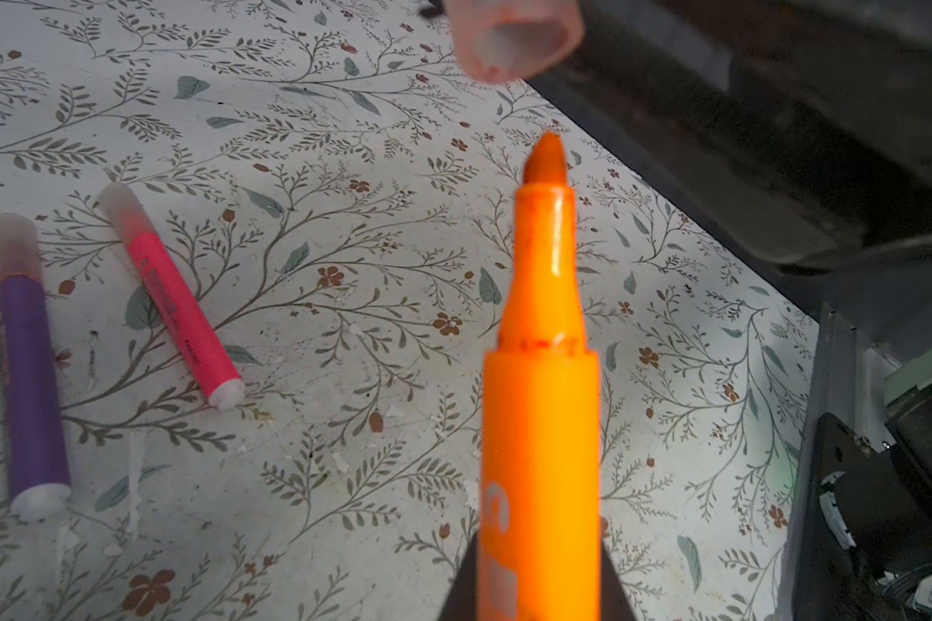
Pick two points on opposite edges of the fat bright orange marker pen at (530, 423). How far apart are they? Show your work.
Real span ≈ 1.4 cm
Edge pixels: (484, 423), (599, 424)
Apparent span = √((599 - 484)² + (424 - 423)²) = 115 px
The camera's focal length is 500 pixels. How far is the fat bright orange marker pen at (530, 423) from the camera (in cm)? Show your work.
Depth = focal length × real span / apparent span = 500 × 1.4 / 115 = 6.1 cm
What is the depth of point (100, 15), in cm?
36.1
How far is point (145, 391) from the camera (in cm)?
21.7
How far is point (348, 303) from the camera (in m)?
0.295
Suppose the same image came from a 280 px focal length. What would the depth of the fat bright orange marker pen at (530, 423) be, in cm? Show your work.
Depth = focal length × real span / apparent span = 280 × 1.4 / 115 = 3.4 cm
